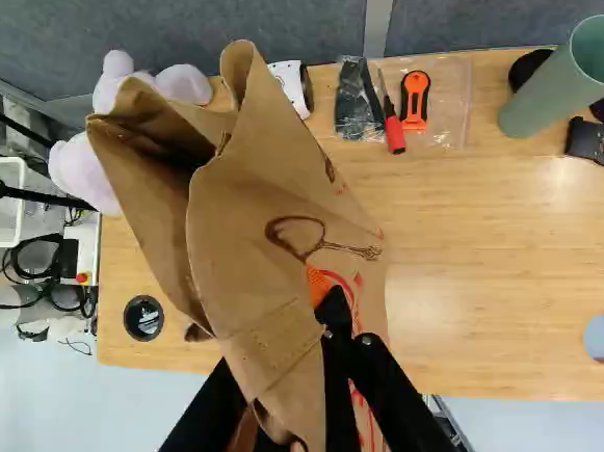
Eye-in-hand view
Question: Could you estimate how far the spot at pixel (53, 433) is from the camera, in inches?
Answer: 52.1 in

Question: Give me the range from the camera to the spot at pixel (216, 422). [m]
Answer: 0.090 m

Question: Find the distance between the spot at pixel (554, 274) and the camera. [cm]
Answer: 38.8 cm

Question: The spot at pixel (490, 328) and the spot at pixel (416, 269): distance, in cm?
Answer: 15.3 cm

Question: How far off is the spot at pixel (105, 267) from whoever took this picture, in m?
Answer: 0.540 m

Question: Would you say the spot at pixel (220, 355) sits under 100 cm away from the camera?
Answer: yes

